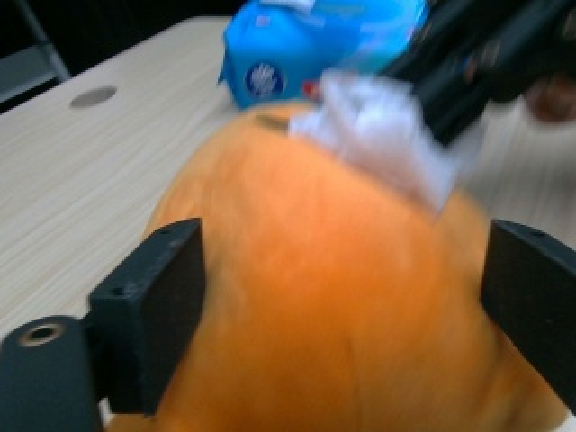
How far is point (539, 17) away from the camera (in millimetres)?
116

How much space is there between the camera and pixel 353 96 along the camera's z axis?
121 mm

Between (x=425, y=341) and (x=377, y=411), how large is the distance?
0.019 m

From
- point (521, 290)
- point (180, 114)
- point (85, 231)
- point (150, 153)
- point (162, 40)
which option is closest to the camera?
point (521, 290)

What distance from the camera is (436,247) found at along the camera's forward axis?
94 mm

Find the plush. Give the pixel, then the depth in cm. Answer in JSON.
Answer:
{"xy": [324, 305], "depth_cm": 8.3}

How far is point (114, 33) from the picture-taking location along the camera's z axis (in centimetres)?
158.9

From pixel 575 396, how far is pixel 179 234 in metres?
0.079

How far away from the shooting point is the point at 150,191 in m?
0.283

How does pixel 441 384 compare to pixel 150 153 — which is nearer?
pixel 441 384

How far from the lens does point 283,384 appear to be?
0.082m

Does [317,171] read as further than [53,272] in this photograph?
No

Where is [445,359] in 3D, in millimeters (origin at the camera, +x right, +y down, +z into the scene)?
(36, 33, 87)

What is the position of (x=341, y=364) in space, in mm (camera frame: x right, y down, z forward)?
(11, 31, 82)

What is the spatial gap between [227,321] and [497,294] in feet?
0.199

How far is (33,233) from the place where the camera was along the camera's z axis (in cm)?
27.1

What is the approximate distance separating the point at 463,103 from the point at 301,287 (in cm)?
8.7

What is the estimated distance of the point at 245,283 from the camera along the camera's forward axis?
0.283 feet
